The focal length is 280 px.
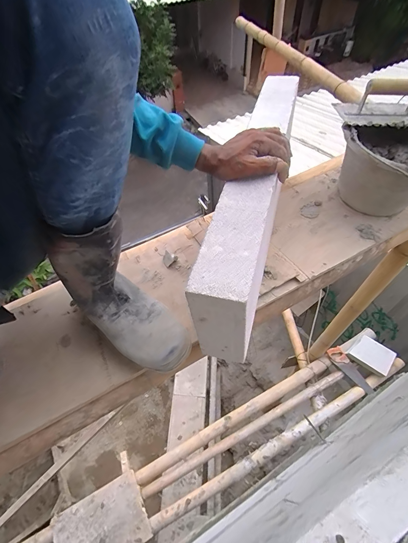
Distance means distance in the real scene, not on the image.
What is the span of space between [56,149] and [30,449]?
17.78 inches

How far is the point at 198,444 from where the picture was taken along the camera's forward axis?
6.245 feet

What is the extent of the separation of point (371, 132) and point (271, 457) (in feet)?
6.095

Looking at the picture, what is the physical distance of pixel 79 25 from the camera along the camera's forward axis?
0.159 meters

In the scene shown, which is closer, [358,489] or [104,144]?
[104,144]

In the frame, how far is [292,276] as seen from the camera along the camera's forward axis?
0.547m

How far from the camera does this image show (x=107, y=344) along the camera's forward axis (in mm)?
494

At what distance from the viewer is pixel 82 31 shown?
0.162 metres

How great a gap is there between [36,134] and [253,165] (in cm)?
27.9

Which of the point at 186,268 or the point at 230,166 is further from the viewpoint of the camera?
the point at 186,268

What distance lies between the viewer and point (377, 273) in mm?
1381

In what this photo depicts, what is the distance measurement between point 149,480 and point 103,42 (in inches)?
87.33

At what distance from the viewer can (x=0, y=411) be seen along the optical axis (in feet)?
1.363

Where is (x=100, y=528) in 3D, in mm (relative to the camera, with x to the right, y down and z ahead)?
(-598, 1492, 1630)

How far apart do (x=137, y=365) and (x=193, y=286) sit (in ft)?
0.700

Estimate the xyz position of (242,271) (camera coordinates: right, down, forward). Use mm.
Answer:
(45, 0, 326)

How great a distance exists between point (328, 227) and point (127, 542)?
200.2 cm

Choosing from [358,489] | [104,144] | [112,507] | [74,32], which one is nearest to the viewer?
[74,32]

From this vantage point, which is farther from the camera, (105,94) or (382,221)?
(382,221)

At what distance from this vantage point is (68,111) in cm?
19.3

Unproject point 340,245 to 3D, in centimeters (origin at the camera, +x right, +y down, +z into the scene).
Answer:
(29.1, -5.6, 60.1)

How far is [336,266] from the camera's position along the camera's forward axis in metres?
0.582

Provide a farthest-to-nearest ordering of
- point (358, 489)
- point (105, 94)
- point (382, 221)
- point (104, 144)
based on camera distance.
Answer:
point (382, 221) → point (358, 489) → point (104, 144) → point (105, 94)
